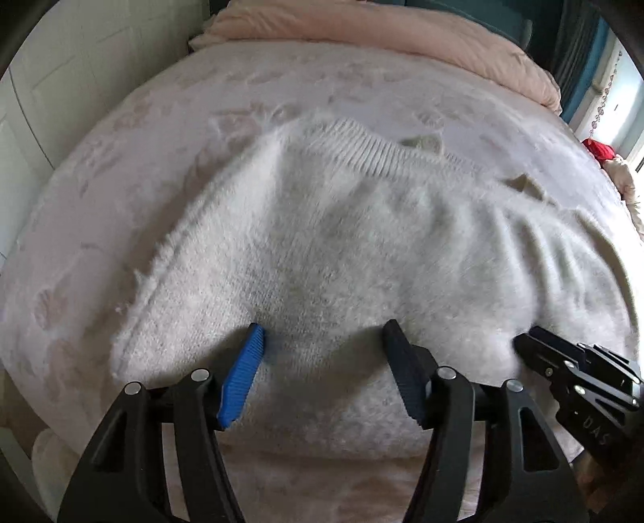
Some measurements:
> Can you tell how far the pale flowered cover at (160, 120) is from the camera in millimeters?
257 mm from the camera.
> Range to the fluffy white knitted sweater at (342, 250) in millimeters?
I'd estimate 142 mm.
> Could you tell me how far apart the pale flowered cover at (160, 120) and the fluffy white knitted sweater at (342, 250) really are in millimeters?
~332 mm
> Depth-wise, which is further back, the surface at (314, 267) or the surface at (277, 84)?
The surface at (277, 84) is more distant.
